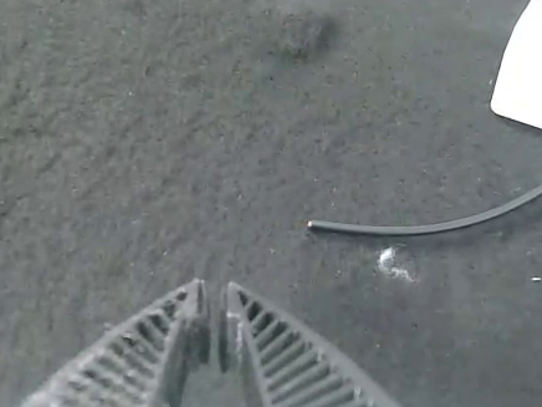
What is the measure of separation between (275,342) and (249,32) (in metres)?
0.15

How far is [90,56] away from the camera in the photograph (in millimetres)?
214

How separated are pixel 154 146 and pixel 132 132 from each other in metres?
0.01

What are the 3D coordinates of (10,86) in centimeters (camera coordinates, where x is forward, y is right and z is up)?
(20.7, -9.7, 4.4)

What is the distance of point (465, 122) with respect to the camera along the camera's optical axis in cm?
20.6

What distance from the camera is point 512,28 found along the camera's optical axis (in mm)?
223

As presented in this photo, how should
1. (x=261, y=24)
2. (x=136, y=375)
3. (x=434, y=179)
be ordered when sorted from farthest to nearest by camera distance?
(x=261, y=24), (x=434, y=179), (x=136, y=375)

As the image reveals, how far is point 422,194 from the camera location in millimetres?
194

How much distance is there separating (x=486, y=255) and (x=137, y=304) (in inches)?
4.45

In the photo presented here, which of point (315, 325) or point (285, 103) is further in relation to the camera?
point (285, 103)

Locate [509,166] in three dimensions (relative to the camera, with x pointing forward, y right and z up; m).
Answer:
(0.199, 0.082, 0.013)

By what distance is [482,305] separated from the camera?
18.0 centimetres

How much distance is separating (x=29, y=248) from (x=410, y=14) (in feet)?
0.55

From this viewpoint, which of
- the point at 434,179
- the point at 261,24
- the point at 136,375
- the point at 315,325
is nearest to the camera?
the point at 136,375

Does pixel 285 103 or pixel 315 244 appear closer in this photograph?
pixel 315 244

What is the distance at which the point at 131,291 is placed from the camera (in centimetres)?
17.8

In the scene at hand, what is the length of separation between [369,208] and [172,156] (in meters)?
0.07

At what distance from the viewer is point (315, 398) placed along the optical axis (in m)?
0.09

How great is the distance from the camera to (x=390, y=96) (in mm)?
210

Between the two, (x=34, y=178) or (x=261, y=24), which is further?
(x=261, y=24)

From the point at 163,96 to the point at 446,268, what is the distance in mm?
116

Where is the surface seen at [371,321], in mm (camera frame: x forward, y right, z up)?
(177, 31, -37)

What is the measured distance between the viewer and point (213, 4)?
225 mm
